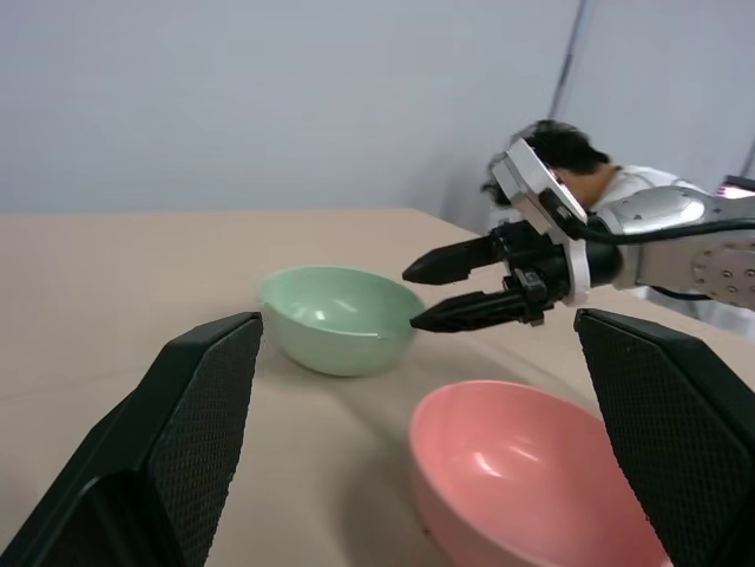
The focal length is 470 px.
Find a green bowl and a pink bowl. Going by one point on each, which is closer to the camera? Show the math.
Green bowl: at (336, 319), depth ≈ 43.9 cm
Pink bowl: at (520, 483), depth ≈ 29.0 cm
Comparison: 29.0 < 43.9
Closer: pink bowl
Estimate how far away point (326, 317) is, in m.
0.437
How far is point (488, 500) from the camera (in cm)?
27.5
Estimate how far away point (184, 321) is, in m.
0.412
